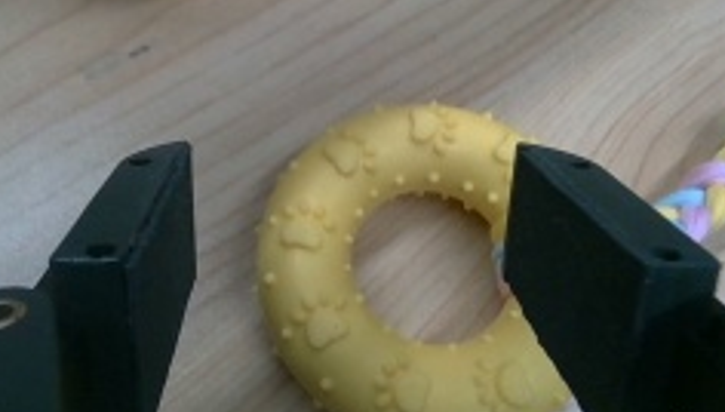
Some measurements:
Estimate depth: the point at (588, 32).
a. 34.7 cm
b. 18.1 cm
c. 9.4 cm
b
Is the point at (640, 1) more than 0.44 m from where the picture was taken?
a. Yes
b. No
b
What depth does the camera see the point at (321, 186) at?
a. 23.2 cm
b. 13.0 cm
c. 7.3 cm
b
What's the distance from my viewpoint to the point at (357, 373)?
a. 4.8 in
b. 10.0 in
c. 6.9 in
a
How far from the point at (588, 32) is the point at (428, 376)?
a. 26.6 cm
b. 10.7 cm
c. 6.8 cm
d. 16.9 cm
b
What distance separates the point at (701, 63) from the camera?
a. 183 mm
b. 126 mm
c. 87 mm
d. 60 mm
a
